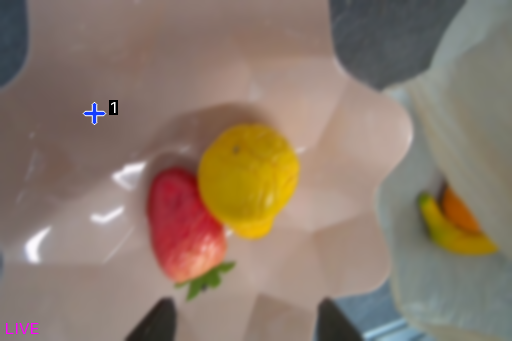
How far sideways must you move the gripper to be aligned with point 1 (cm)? 8.5 cm left
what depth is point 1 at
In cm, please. 12.8 cm
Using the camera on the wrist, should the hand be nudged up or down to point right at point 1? Up
